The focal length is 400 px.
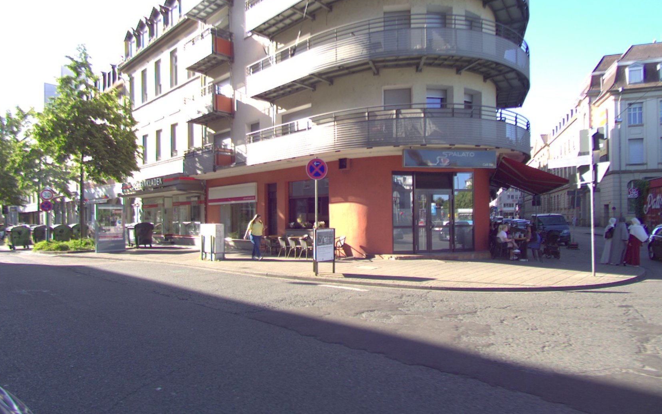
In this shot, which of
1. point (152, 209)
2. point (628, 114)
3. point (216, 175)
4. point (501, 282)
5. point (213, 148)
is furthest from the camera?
point (628, 114)

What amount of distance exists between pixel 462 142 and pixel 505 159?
9.78 feet

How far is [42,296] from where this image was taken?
349 inches

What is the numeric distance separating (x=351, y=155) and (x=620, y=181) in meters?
51.5

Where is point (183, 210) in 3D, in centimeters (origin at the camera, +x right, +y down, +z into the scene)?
(-935, 24, 2521)

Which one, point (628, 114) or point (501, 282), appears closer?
point (501, 282)

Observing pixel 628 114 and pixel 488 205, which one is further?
pixel 628 114

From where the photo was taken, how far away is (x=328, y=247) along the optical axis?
1101cm

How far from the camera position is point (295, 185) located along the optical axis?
17537 mm

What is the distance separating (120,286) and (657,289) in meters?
13.5

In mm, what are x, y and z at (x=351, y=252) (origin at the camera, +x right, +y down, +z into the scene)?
(799, 1657, 14973)

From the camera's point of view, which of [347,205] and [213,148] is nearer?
[347,205]

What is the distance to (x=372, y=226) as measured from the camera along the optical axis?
14572mm

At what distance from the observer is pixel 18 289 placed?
32.9ft

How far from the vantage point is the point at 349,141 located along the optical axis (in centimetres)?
1351

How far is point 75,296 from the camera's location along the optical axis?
350 inches

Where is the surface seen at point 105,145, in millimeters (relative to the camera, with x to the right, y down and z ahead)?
(-12996, -3432, 23078)

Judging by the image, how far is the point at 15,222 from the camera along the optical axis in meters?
62.3

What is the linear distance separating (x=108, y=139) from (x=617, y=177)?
56.8m

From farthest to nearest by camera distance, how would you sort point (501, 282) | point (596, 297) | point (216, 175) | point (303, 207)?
1. point (216, 175)
2. point (303, 207)
3. point (501, 282)
4. point (596, 297)

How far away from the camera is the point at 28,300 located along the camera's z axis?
27.4 ft

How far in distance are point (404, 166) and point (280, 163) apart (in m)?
5.12

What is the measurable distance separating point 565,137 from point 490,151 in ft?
233
